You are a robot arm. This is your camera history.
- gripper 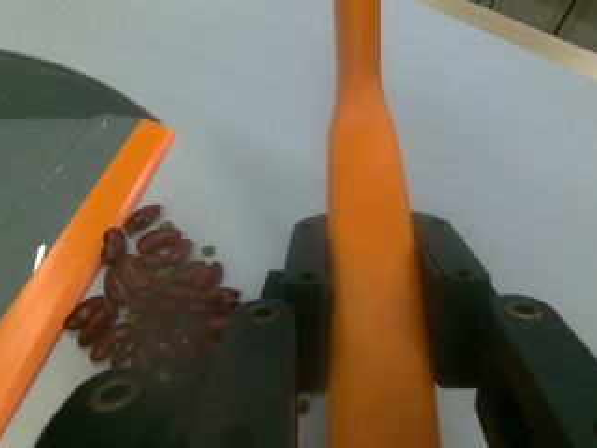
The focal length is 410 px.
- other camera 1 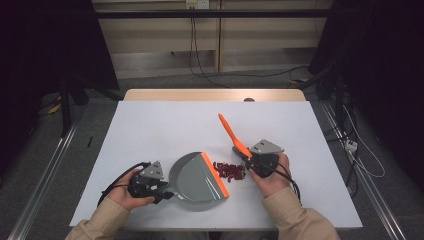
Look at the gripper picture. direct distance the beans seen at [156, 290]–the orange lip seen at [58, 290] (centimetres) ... 3
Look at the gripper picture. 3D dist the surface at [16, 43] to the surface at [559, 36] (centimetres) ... 142
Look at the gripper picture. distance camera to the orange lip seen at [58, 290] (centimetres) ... 16
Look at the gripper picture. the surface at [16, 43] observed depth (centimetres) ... 25
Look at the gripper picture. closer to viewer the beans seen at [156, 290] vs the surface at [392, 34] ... beans seen at [156, 290]
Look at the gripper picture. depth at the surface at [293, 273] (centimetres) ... 8
